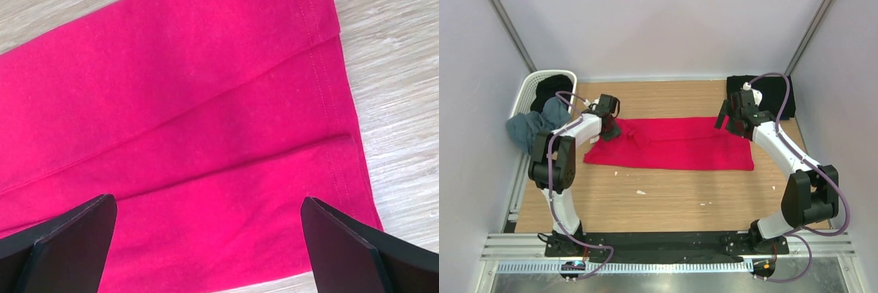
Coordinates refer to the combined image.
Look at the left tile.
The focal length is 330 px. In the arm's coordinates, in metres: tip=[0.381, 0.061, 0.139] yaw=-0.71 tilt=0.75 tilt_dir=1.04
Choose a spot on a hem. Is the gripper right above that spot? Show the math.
Hem: at (323, 66)
Spot straight below the gripper: (231, 167)
Offset right in the picture ≈ 0.068 m
Offset up in the picture ≈ 0.080 m
Picture right, in the arm's axes = (cos(yaw), sin(yaw)) = (cos(-0.71), sin(-0.71)) = (0.758, -0.652)
Picture up, in the arm's axes = (-sin(yaw), cos(yaw)) = (0.652, 0.758)
Move = offset right × picture right + offset up × picture up = 0.068 × (0.758, -0.652) + 0.080 × (0.652, 0.758) = (0.104, 0.016) m
New position = tip + move = (0.381, 0.061) + (0.104, 0.016) = (0.485, 0.077) m
Length of the move = √(0.104² + 0.016²) = 0.105 m
Lined up (within 0.02 m)? 0.105 ≥ 0.02, so no
